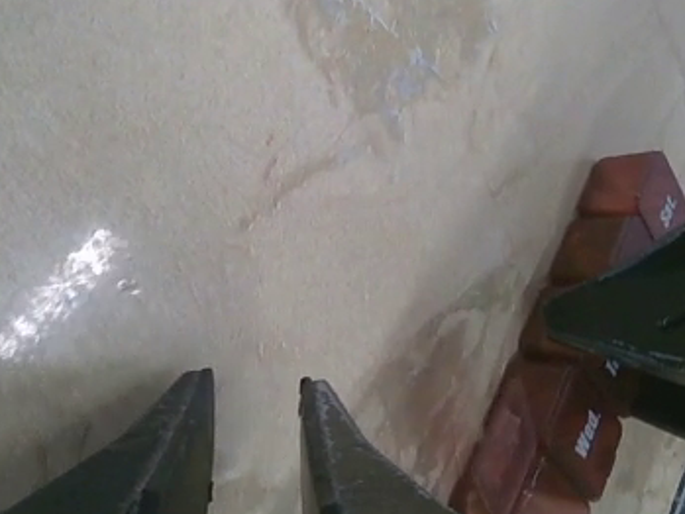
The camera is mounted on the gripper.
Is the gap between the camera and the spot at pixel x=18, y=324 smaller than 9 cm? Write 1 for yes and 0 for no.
0
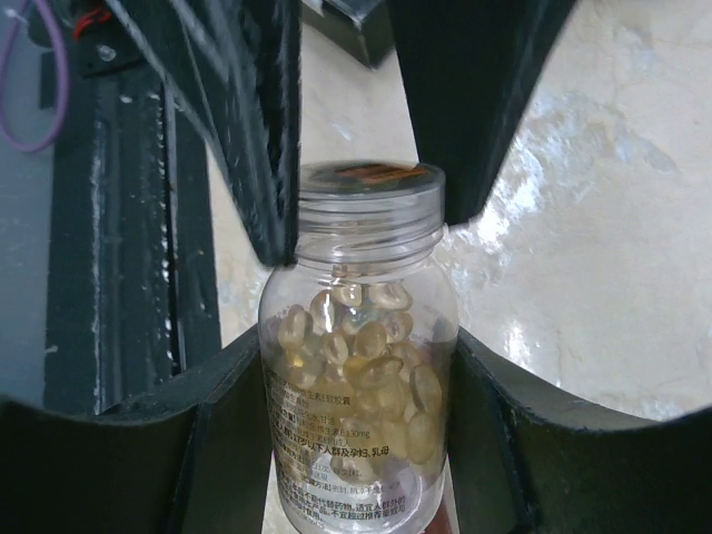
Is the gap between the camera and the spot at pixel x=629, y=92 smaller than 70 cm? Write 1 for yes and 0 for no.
1
